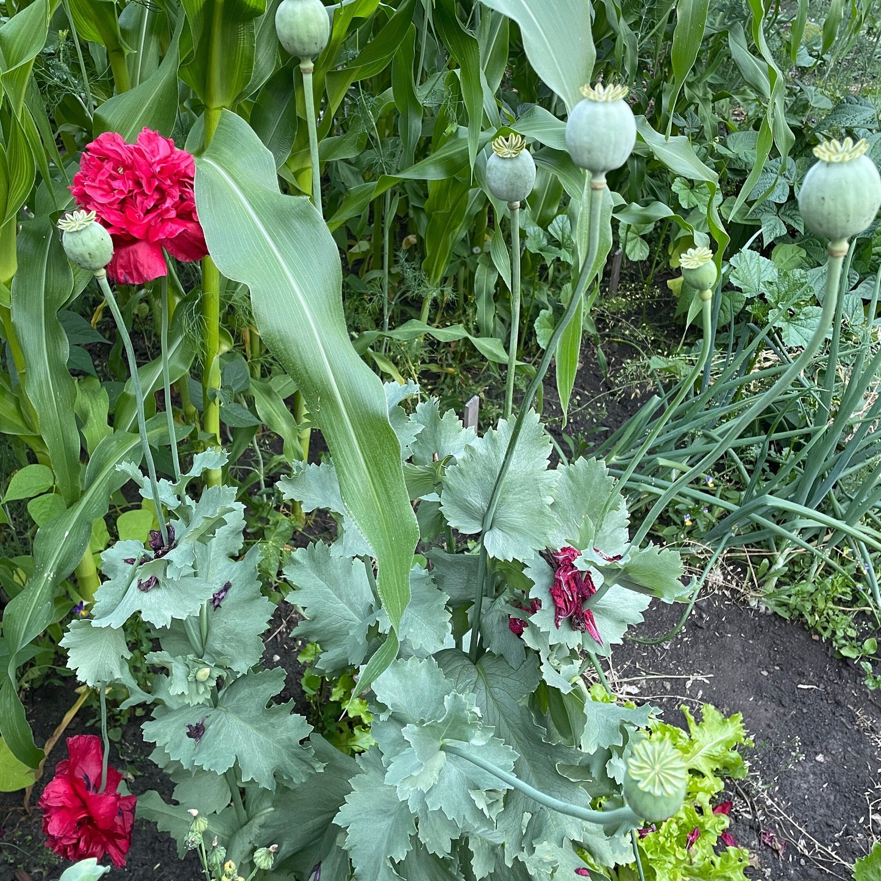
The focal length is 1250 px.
Prompt: Does the poppy stem @ (138, 399) appear closer to the camera than the large green poppy pod @ (601, 130) in this picture? (yes/no)
Response: No.

Prompt: Which is at a greater distance from the camera, the red petal cluster @ (141, 203) or the spot at pixel (601, 121)?
Response: The farther one is the red petal cluster @ (141, 203).

Prompt: Is the camera closer to the spot at pixel (430, 678) than to the spot at pixel (186, 64)? (yes/no)
Response: Yes.

Prompt: Length of the straight line joining the red petal cluster @ (141, 203) and the large green poppy pod @ (601, 130)?
Response: Roughly 328 mm.

Prompt: How far off is the spot at pixel (321, 330) from whoever took this picture?
Response: 851 mm from the camera.

Prompt: Please determine how far apart the spot at pixel (186, 64) and the spot at pixel (321, 330) are.
Response: Around 329 mm.

Prompt: Distance of the poppy stem @ (138, 399) relative to the spot at pixel (430, 678)?
Response: Around 281 mm.

